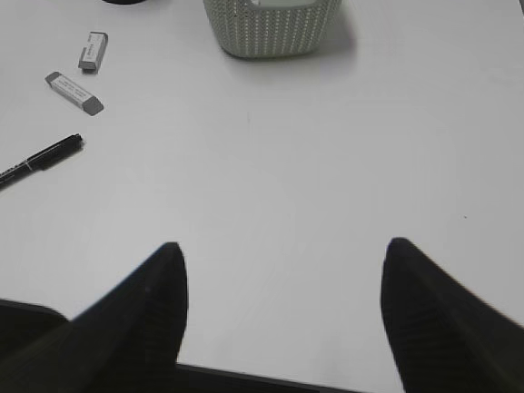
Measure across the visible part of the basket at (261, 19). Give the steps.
Actual size ≈ 12.9 cm
Edges: (209, 19), (332, 19)
Apparent size = 332 - 209 = 123 px
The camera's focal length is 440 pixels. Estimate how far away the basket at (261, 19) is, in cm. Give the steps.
Distance from the camera = focal length × actual size / apparent size = 440 × 12.9 / 123 = 46.1 cm
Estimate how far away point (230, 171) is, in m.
0.405
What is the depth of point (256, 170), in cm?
40.8
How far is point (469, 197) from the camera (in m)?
0.413
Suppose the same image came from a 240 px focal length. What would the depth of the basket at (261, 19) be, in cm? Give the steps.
Distance from the camera = focal length × actual size / apparent size = 240 × 12.9 / 123 = 25.2 cm
